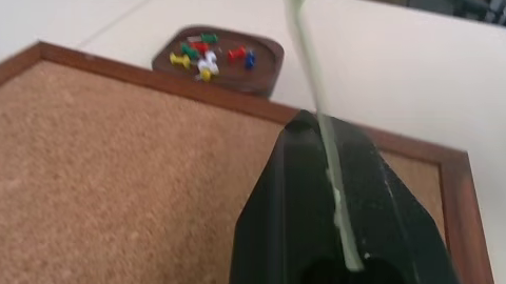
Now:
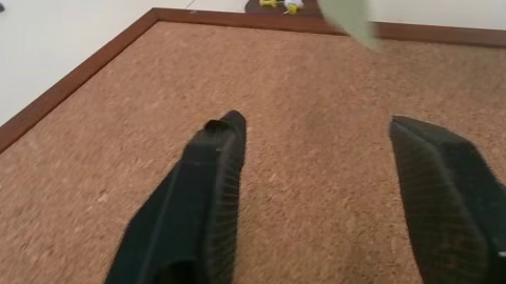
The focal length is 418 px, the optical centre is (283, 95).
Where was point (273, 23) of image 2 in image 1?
[183, 89]
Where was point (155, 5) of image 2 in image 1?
[42, 38]
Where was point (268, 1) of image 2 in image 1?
[180, 59]
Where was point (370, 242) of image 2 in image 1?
out of view
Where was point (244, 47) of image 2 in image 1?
[143, 115]
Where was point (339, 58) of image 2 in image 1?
[251, 147]
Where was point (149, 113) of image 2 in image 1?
[3, 194]
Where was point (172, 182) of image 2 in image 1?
on the gripper
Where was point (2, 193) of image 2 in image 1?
out of view
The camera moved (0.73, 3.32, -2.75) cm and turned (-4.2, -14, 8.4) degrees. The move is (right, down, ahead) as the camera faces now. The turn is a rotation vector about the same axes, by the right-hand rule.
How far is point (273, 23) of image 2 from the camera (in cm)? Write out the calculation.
In image 1: (183, 89)
Lens distortion: small
Without the rotation = (183, 89) rotated by (4.2, 14, -8.4) degrees = (285, 66)
Shift in y = 66 - 23 = 43 px
Pixels from centre = 66 - 95 = -29 px
Depth = (focal length * move down - pixels from centre * move ahead) / shift = (418 * 3.32 - (-29) * (-2.75)) / 43 = (1387.76 - 79.75) / 43 = 1308.01 / 43 = 30.4 cm
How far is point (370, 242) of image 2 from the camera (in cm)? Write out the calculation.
In image 1: out of view, so can't triangulate
Depth ~ 15.3 cm
